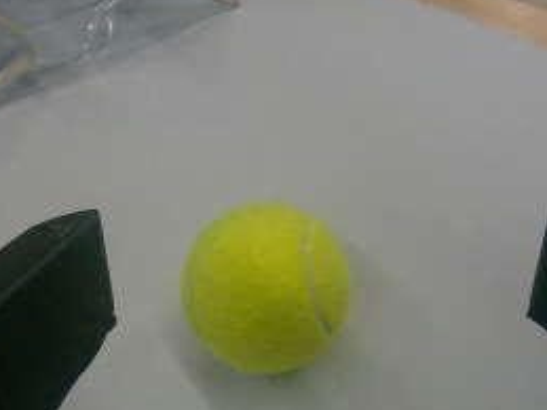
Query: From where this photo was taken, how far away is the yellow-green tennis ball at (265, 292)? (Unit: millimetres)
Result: About 153 mm.
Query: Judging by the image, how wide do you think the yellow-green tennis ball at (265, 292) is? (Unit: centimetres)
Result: About 6.1 cm.
